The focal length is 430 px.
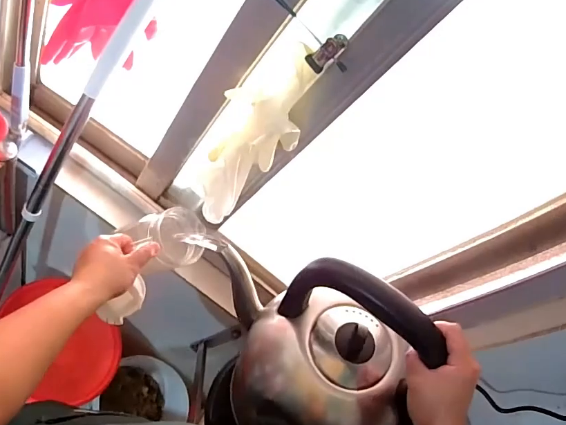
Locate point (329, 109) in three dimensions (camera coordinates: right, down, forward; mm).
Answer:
(52, -107, 438)

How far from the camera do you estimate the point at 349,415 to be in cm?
47.1

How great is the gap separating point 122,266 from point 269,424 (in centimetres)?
24.5

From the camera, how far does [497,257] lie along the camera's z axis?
1.639 feet

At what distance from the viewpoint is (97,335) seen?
960mm

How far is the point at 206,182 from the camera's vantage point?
55.9 centimetres

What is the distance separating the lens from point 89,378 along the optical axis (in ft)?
2.88

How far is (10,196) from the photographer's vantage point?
25.39 inches

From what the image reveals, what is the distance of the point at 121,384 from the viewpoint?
1085 millimetres

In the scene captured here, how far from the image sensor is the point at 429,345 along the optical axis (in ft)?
1.20

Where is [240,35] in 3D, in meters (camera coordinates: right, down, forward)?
(-0.035, -0.193, 0.436)

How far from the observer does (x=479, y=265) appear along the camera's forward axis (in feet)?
1.67

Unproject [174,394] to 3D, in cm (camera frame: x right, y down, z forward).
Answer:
(-31.1, 54.3, 116.1)
